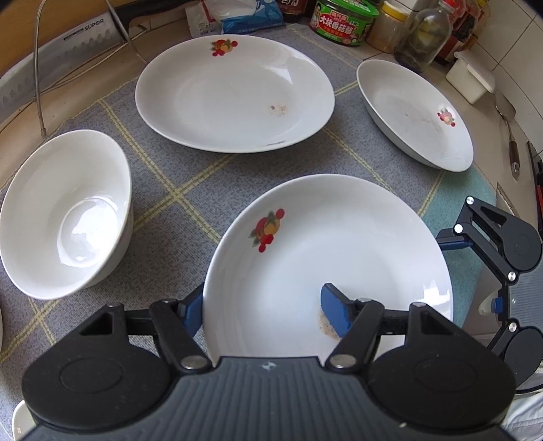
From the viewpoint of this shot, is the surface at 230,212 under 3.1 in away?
No
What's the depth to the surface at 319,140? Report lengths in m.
Roughly 0.230 m
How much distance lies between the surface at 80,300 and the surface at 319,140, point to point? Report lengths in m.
Roughly 0.246 m
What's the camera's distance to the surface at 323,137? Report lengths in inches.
Roughly 9.2 in
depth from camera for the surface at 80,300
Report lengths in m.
Roughly 0.143 m
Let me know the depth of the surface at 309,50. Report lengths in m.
Roughly 0.294 m
